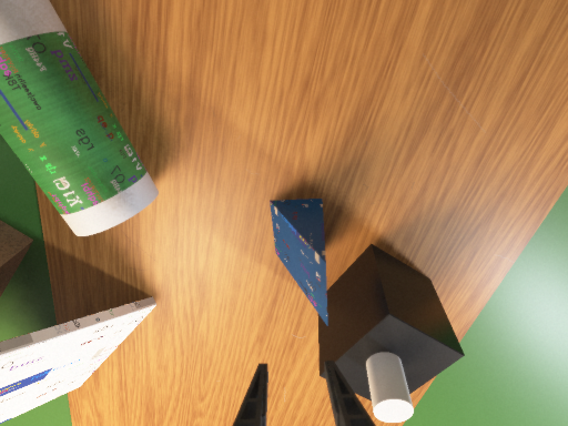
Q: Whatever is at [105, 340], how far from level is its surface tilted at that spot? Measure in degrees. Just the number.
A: 54
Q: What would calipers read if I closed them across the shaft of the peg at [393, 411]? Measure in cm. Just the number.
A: 2.1
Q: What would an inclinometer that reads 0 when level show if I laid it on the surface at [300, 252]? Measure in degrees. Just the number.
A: 63
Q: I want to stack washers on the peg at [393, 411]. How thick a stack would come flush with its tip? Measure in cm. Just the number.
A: 2.9
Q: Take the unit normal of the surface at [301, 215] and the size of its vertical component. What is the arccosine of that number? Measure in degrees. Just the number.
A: 90
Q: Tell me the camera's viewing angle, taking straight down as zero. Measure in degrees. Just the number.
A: 29
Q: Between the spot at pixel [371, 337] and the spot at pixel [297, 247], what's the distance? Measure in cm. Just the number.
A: 6.6
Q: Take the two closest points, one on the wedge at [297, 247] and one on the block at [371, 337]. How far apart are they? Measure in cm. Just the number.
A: 2.3
